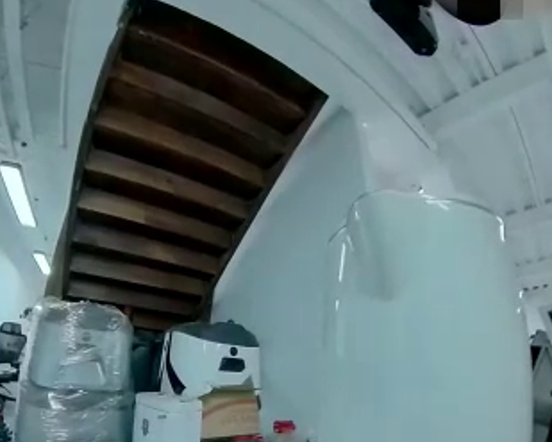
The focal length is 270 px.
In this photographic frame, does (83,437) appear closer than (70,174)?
Yes

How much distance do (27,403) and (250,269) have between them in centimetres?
172.5

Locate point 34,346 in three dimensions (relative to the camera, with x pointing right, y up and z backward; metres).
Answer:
(-1.126, -0.497, -0.879)

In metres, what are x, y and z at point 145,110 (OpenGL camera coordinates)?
(-0.776, 0.720, -1.601)

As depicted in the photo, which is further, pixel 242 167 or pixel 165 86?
pixel 242 167

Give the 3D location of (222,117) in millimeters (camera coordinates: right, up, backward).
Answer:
(-323, 659, -1717)

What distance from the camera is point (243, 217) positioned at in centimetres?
209.5

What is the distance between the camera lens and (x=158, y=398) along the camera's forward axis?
2.912ft

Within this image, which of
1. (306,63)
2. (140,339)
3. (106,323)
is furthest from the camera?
(140,339)

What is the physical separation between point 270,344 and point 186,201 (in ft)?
3.804

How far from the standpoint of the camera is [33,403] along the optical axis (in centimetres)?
73.0

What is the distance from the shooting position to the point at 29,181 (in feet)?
8.030

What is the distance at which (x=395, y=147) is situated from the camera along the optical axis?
197.7cm

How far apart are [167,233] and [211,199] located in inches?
17.85

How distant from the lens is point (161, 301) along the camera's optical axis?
2.239m

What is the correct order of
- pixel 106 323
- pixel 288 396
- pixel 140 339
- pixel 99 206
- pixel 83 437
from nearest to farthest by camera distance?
1. pixel 83 437
2. pixel 106 323
3. pixel 288 396
4. pixel 99 206
5. pixel 140 339

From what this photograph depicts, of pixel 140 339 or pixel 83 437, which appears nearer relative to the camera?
pixel 83 437

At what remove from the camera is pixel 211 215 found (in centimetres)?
209.6

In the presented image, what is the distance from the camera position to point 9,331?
8.304ft

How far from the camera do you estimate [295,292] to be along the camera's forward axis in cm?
160.9

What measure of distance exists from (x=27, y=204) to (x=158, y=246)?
5.742 feet

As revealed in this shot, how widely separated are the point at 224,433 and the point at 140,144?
1723mm

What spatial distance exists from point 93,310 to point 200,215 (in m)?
1.112
